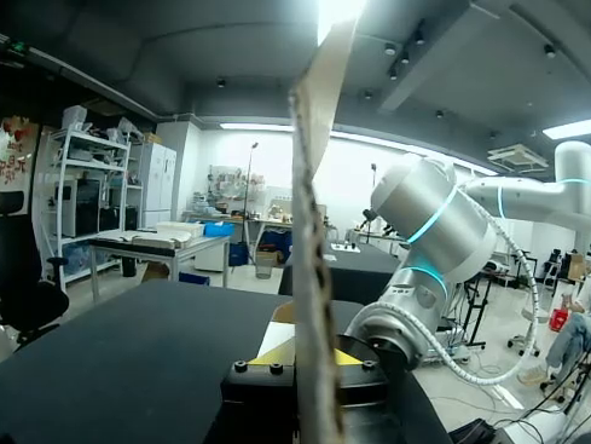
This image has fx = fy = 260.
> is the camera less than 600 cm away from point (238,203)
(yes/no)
Yes
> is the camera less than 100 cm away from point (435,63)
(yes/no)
No
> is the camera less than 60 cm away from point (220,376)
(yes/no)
Yes
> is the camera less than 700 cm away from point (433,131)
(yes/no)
Yes
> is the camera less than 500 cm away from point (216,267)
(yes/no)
Yes
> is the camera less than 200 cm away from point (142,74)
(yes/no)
No
